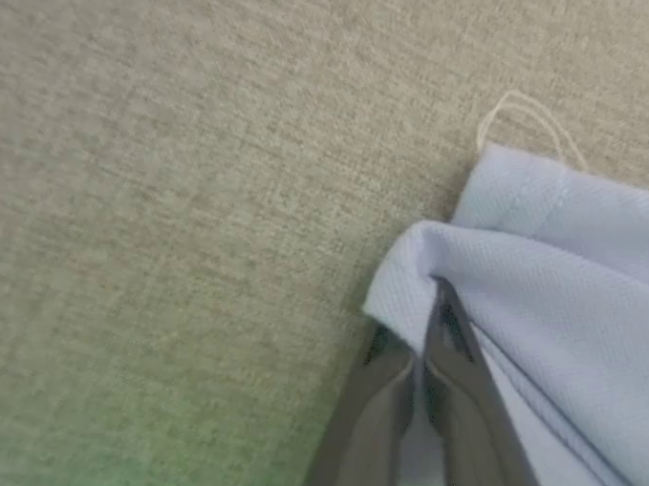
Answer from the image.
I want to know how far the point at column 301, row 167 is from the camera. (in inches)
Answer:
3.7 inches
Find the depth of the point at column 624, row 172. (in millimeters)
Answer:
104 millimeters
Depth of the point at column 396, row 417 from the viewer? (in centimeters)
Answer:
7.3 centimeters
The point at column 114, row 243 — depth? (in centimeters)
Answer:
8.9 centimeters
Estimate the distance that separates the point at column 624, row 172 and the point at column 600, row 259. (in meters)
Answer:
0.022 meters
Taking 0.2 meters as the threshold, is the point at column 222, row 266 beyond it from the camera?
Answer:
No
